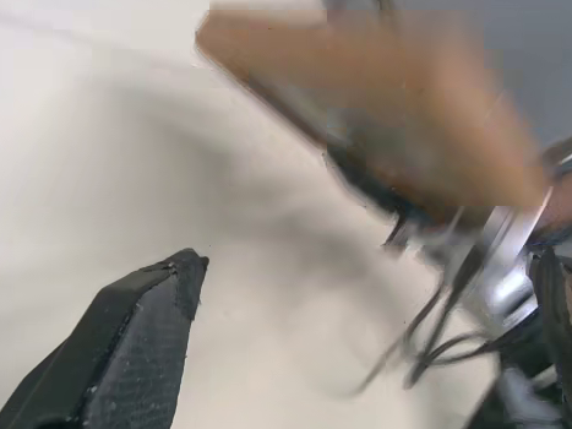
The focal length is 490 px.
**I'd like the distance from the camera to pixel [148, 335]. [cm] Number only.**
7.6

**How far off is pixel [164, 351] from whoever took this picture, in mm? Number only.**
84

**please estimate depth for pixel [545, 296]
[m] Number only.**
0.095

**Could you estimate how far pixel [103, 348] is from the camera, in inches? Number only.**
2.6

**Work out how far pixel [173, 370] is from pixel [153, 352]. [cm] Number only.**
1.3

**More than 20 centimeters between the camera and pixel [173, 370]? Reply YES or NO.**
NO

